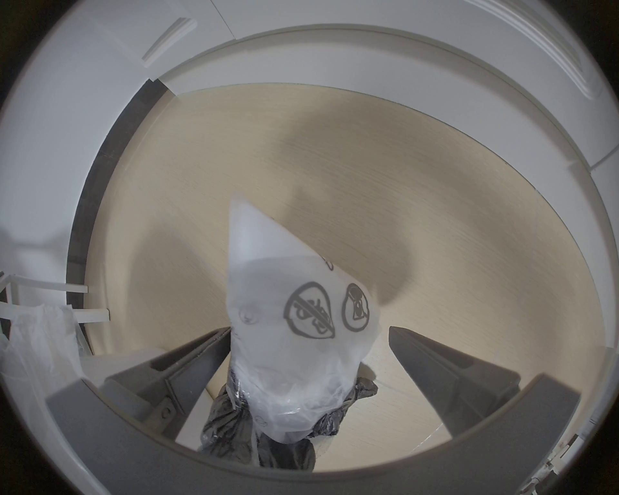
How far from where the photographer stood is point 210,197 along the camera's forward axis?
6.75 inches

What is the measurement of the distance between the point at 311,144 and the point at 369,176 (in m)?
0.068

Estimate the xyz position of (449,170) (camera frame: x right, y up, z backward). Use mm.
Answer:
(132, 73, -119)

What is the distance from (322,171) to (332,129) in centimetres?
5.4

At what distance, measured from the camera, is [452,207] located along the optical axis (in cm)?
11.6

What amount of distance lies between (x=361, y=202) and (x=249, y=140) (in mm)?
150

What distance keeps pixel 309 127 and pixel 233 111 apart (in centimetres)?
14.0

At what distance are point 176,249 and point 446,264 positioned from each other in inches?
11.18

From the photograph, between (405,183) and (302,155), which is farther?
(302,155)

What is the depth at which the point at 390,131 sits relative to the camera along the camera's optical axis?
13.7 cm

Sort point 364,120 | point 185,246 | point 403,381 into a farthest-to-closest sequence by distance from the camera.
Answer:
point 185,246 → point 364,120 → point 403,381

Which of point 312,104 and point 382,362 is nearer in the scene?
point 382,362

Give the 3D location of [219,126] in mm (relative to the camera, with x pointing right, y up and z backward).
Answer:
(-132, 179, -192)

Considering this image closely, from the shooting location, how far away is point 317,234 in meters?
0.138

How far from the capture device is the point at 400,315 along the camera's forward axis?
0.115 meters

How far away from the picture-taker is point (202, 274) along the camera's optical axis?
0.524 ft

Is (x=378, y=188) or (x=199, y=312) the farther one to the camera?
(x=199, y=312)

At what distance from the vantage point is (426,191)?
123 millimetres

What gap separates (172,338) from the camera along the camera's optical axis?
16.2 cm

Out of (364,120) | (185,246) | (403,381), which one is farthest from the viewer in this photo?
(185,246)

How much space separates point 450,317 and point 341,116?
22.0 centimetres

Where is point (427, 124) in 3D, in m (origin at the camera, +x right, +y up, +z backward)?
(0.125, 0.131, -0.129)

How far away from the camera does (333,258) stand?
133mm
